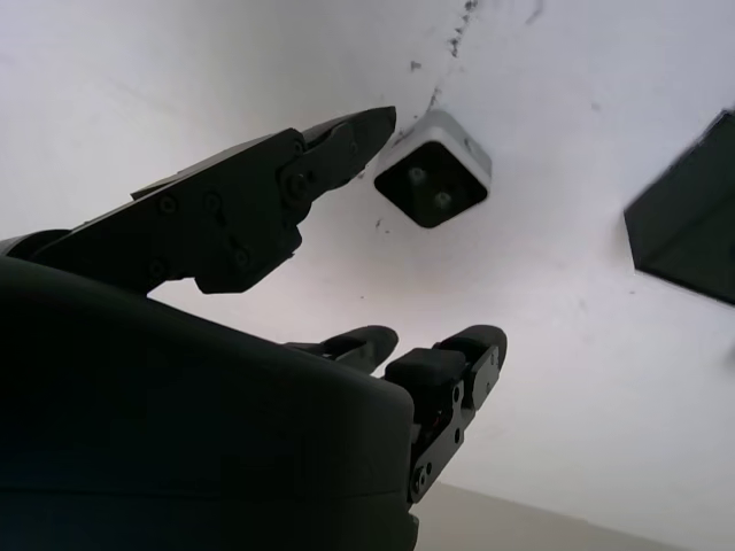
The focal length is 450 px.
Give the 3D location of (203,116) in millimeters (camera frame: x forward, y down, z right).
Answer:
(223, -80, -86)

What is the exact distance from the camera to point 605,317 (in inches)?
11.06

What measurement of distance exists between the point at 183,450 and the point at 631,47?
0.187m

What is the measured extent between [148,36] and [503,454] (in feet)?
1.695

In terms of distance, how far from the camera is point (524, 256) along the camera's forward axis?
9.98 inches

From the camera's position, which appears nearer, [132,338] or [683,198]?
[132,338]

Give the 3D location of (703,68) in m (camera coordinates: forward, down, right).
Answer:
(0.161, -0.075, 0.118)

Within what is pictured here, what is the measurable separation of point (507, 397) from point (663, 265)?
0.800 feet

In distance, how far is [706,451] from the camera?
0.402 metres

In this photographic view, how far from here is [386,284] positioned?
11.91 inches

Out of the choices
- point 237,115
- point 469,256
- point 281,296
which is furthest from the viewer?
point 281,296

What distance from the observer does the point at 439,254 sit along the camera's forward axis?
267mm

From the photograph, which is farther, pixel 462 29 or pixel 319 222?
pixel 319 222

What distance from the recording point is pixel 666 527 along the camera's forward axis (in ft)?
1.989

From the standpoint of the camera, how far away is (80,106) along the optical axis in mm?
236

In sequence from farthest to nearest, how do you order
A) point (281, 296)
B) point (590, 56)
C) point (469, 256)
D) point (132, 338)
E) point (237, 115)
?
1. point (281, 296)
2. point (469, 256)
3. point (237, 115)
4. point (590, 56)
5. point (132, 338)

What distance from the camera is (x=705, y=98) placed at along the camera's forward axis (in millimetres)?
168

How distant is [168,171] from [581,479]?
54.7 cm

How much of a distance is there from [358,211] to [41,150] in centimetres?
19.7

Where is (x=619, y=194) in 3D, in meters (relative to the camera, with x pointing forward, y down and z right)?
(0.208, -0.038, 0.112)

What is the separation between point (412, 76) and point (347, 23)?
0.032m

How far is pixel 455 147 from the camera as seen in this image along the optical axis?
0.188 metres
